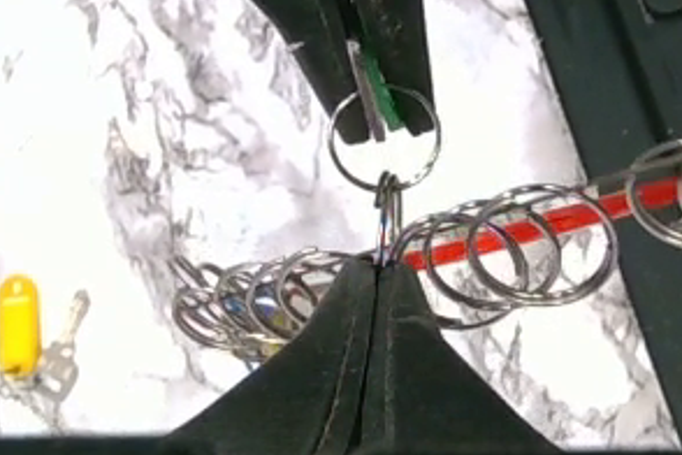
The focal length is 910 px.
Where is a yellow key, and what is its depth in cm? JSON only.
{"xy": [19, 307], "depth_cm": 43.8}
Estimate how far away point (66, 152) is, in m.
0.449
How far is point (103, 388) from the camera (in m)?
0.427
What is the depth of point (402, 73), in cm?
13.9
